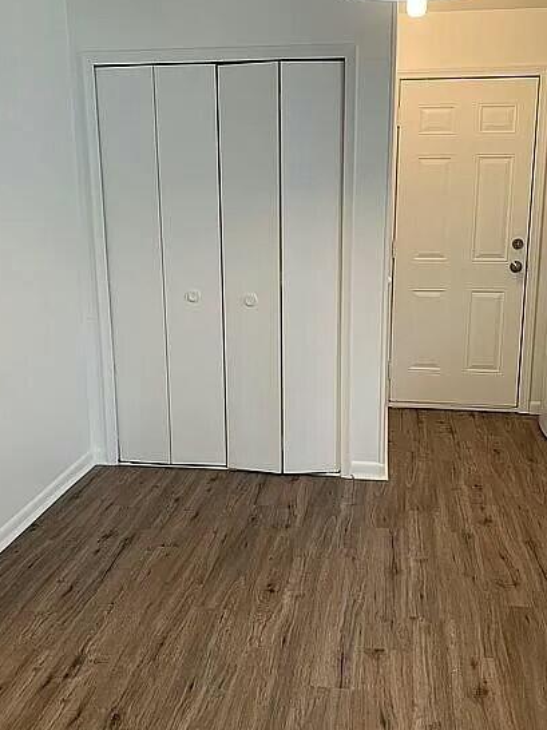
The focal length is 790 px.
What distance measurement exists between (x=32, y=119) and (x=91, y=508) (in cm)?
184

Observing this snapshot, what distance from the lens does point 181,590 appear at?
10.0ft

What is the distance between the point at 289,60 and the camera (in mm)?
3739

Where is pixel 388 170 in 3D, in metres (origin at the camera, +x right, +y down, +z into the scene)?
(0.55, -0.93, 3.77)

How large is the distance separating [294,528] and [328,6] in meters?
2.42

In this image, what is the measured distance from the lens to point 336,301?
399 cm

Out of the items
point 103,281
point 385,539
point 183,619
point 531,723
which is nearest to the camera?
point 531,723

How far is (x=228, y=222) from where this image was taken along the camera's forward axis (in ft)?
13.0

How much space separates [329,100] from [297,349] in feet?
4.05

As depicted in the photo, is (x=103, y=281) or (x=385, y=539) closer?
(x=385, y=539)

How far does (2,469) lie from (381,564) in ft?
5.39

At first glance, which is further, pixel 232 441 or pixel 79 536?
pixel 232 441

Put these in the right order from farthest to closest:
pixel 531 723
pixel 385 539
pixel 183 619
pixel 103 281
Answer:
pixel 103 281 → pixel 385 539 → pixel 183 619 → pixel 531 723

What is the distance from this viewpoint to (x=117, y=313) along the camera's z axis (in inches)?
165

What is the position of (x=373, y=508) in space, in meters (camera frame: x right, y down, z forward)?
(0.48, 0.69, 3.78)

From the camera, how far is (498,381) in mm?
5206

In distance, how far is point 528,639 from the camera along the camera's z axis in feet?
8.90

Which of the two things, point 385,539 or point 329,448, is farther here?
point 329,448

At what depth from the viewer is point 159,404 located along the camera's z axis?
4.28 meters

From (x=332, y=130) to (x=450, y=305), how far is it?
178 centimetres

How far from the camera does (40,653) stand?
266 cm

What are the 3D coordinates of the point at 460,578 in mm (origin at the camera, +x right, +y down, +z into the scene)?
(736, 838, 3118)

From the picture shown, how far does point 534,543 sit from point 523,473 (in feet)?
2.75
